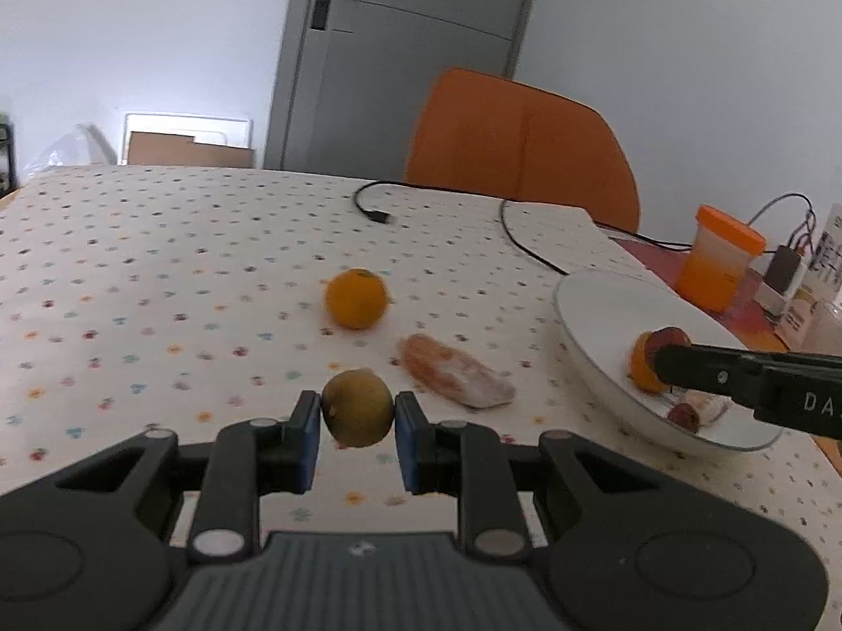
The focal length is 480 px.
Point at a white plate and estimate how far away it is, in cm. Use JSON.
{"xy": [603, 310], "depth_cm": 34.9}
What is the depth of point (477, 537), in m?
0.06
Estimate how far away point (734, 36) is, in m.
0.73
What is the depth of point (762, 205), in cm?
73.9
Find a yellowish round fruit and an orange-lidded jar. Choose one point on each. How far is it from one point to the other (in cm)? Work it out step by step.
Yellowish round fruit: pixel (356, 296), depth ≈ 28.9 cm
Orange-lidded jar: pixel (725, 249), depth ≈ 43.8 cm
Gap in the image plane ≈ 42.9 cm
Depth gap = 43.8 − 28.9 = 14.9 cm
Straight-line distance = √(gap in the image plane² + depth gap²) = √(42.9² + 14.9²) = 45.4 cm
